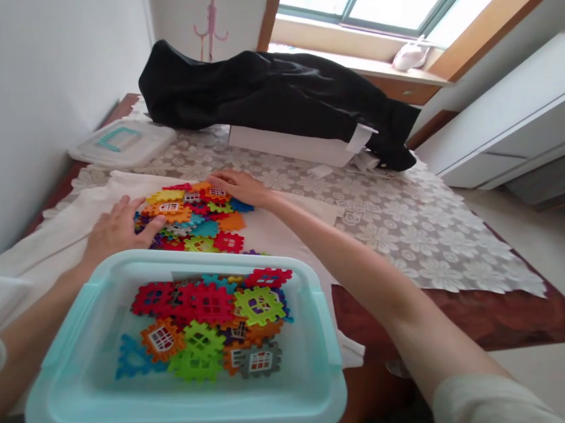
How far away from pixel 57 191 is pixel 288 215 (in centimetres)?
44.9

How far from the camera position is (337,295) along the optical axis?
1.246 feet

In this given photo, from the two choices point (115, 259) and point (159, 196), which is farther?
point (159, 196)

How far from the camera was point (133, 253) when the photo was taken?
20.2cm

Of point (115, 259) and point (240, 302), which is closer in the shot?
point (115, 259)

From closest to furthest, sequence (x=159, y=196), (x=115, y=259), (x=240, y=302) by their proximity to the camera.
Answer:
1. (x=115, y=259)
2. (x=240, y=302)
3. (x=159, y=196)

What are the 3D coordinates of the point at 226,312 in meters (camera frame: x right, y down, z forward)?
(-0.065, 0.157, 0.236)

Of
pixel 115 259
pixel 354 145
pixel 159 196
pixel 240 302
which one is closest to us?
pixel 115 259

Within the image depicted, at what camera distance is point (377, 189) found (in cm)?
64.9

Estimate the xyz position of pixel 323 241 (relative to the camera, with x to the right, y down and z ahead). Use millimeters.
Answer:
(56, 58, 330)

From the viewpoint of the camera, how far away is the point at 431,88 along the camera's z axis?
2077mm

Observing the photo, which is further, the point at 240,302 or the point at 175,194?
the point at 175,194

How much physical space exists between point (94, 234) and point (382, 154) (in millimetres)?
696

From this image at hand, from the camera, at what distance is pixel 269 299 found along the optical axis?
0.869 feet

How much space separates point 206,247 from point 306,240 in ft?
0.547

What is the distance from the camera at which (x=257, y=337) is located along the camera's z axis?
26.2 centimetres

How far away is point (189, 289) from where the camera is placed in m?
0.252

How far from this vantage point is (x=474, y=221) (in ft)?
2.224

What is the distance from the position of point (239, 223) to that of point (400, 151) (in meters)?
0.515

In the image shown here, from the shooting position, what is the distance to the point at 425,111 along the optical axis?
2.331 metres

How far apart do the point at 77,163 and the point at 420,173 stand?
96.2cm

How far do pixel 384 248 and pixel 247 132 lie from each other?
50.6 centimetres

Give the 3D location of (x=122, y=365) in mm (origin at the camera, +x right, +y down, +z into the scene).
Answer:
(-184, 239, 208)
